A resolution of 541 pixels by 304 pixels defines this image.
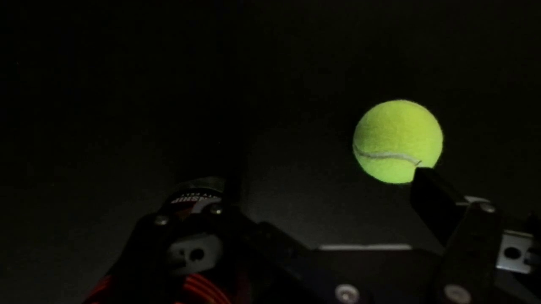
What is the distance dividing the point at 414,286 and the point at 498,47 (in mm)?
291

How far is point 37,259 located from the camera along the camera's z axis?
11.43 inches

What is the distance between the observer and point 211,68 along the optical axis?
0.895 ft

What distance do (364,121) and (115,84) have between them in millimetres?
214

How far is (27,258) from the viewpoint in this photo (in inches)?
11.40

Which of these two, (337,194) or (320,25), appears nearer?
(320,25)

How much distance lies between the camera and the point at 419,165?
23.1 centimetres

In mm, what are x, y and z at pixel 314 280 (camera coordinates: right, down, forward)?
(10, 30, 73)

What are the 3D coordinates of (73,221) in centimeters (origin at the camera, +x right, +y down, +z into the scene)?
(-18.4, 6.4, 28.7)

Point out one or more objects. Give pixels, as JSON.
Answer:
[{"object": "cylinder", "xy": [192, 198]}]

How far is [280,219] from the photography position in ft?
0.978

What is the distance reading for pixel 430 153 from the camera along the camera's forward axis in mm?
232

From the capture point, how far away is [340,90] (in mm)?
282

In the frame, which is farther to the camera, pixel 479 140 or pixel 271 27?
pixel 479 140

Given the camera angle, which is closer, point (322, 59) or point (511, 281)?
point (322, 59)

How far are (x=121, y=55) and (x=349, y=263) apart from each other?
0.259 meters

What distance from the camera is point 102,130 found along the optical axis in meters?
0.276

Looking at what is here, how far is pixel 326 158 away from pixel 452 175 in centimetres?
12.6
